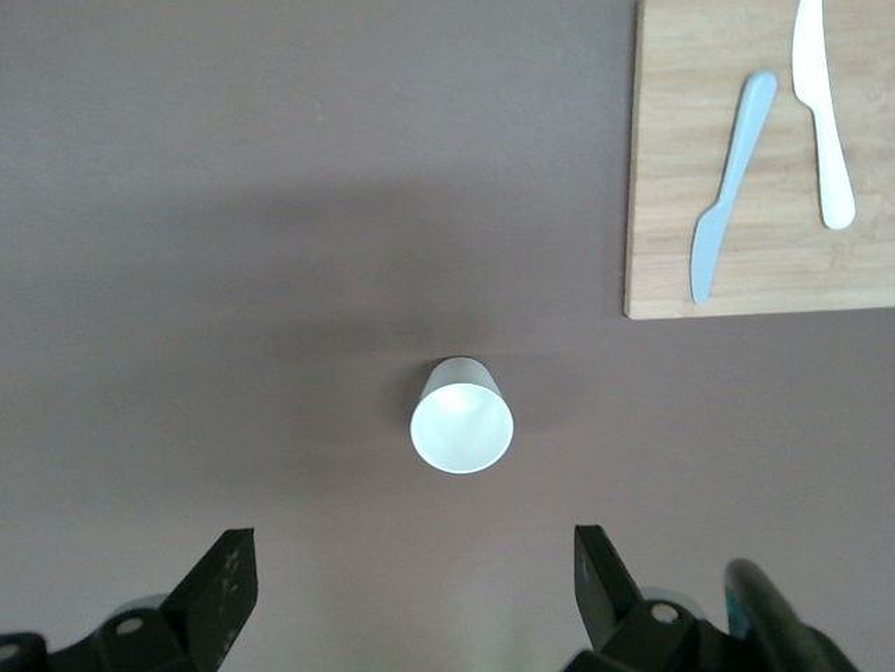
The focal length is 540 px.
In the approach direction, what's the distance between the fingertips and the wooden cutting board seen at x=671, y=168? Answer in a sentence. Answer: Looking down the gripper's axis, the fingertips are behind the wooden cutting board seen at x=671, y=168 by 10.5 in.
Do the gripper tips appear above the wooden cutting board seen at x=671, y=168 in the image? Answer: No.
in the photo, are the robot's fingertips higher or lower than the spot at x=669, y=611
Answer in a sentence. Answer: The robot's fingertips are higher in the photo.
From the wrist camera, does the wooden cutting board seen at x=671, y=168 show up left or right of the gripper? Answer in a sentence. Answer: With the gripper as reference, the wooden cutting board seen at x=671, y=168 sits to the right.
